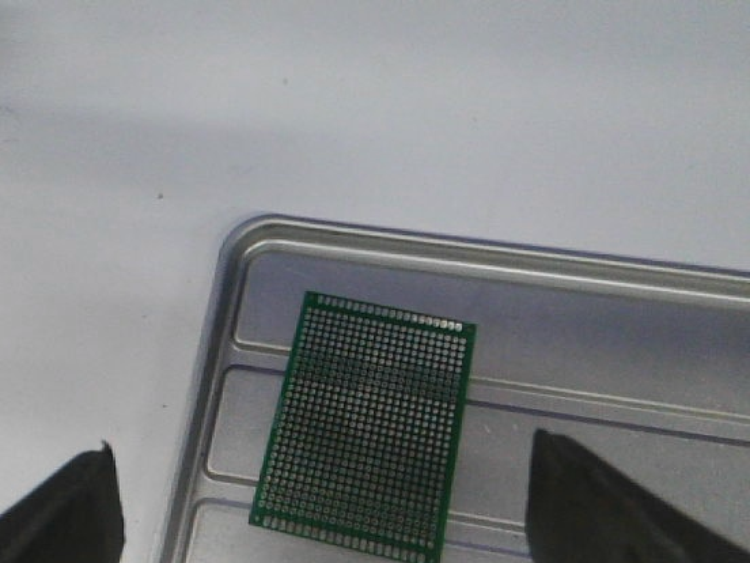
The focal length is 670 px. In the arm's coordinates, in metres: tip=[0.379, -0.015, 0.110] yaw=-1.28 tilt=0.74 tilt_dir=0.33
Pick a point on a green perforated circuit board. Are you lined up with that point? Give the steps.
Green perforated circuit board: at (364, 435)
Where the gripper would land if it went straight down: (337, 532)
Error right in the image ≈ 0.009 m
Error up in the image ≈ 0.030 m
Image right, in the arm's axes = (cos(yaw), sin(yaw)) = (cos(-1.28), sin(-1.28)) = (0.287, -0.958)
Image up, in the arm's axes = (-sin(yaw), cos(yaw)) = (0.958, 0.287)
Move = error right * image right + error up * image up = 0.009 * (0.287, -0.958) + 0.030 * (0.958, 0.287) = (0.031, 0.000) m
Goal = tip + move = (0.379, -0.015) + (0.031, 0.000) = (0.410, -0.015) m
Length of the move = sqrt(0.031^2 + 0.000^2) = 0.031 m
Lined up (within 0.02 m)? 0.031 >= 0.02, so no
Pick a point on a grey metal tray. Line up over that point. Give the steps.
Grey metal tray: at (618, 354)
Where the gripper would land if it went straight down: (337, 532)
Error right in the image ≈ 0.095 m
Error up in the image ≈ 0.056 m
Image right, in the arm's axes = (cos(yaw), sin(yaw)) = (cos(-1.28), sin(-1.28)) = (0.287, -0.958)
Image up, in the arm's axes = (-sin(yaw), cos(yaw)) = (0.958, 0.287)
Move = error right * image right + error up * image up = 0.095 * (0.287, -0.958) + 0.056 * (0.958, 0.287) = (0.081, -0.075) m
Goal = tip + move = (0.379, -0.015) + (0.081, -0.075) = (0.460, -0.090) m
Length of the move = sqrt(0.081^2 + (-0.075)^2) = 0.110 m
Lined up already (within 0.02 m)? 0.110 >= 0.02, so no
